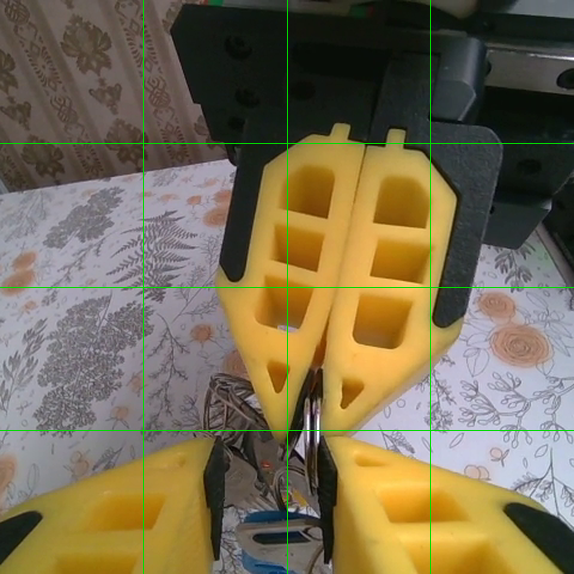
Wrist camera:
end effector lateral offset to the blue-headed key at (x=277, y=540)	right: 0.2 centimeters
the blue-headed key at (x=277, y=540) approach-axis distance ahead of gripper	0.9 centimeters
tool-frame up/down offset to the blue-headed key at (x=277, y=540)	down: 3.7 centimeters
